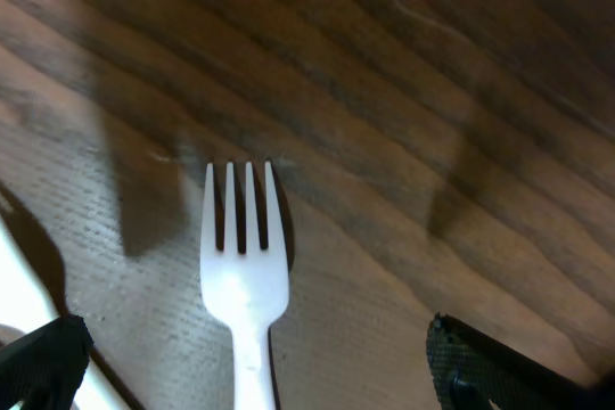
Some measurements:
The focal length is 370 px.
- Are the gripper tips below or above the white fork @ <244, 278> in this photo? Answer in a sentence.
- In the photo, the gripper tips are below the white fork @ <244, 278>.
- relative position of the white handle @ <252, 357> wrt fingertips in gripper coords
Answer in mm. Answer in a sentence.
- Shift 0 mm to the right, 34 mm down and 23 mm forward.
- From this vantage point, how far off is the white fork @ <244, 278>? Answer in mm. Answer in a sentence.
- The camera is 113 mm from the white fork @ <244, 278>.
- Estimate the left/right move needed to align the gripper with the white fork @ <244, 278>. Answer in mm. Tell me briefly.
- About 2 mm to the left.
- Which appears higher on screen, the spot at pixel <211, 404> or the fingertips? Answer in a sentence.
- In the camera image, the fingertips appear higher than the spot at pixel <211, 404>.
